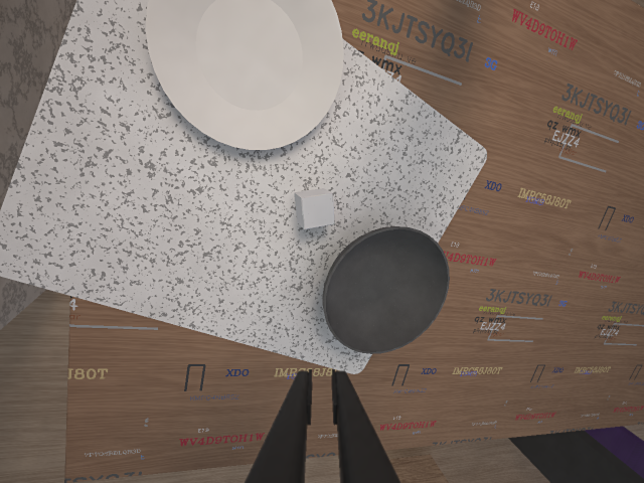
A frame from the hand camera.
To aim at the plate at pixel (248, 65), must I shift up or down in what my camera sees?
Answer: up
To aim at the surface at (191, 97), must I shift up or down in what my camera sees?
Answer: up
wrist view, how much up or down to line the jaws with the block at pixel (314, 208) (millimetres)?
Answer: 8 mm up
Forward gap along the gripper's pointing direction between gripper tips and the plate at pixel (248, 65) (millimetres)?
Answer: 292 mm
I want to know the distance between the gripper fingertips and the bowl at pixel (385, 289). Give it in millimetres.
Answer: 390 mm
